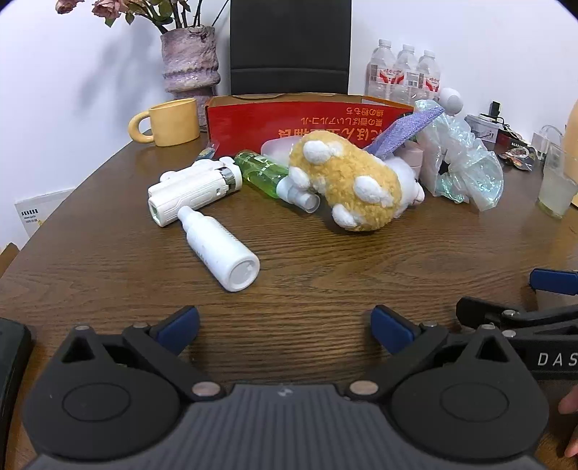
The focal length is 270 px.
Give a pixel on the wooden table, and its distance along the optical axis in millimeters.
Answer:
[296,274], 188 millimeters

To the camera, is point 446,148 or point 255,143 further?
point 255,143

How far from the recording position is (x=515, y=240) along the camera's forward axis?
220 mm

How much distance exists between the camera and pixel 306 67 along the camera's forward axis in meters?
0.477

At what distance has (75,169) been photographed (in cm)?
65.3

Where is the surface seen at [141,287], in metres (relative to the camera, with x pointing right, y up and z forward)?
(-0.106, -0.031, 0.175)

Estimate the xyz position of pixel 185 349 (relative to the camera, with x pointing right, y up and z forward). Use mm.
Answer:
(-58, -60, 139)

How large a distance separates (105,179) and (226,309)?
330mm

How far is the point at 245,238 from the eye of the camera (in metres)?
0.220

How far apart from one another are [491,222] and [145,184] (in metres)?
0.431

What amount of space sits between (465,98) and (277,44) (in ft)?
1.957

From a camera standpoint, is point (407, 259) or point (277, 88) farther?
point (277, 88)

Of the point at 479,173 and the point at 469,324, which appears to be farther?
the point at 479,173

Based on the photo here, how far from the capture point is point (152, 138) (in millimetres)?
447

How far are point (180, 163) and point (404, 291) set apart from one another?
33.9 cm

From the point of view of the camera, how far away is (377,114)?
0.331 m

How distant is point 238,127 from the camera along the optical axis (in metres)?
0.304

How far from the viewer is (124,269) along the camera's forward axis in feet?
0.619
